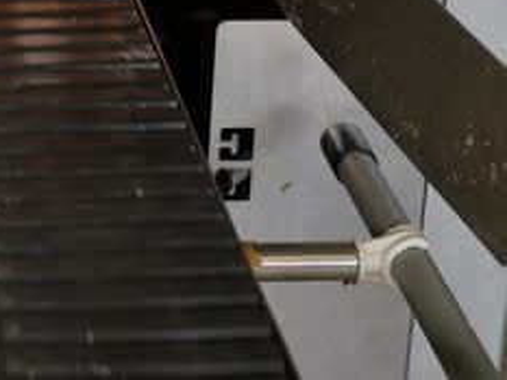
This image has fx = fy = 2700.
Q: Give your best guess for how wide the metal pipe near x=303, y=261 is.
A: 1.6cm
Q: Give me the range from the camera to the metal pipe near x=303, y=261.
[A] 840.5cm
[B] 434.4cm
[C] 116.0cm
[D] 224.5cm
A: [C]
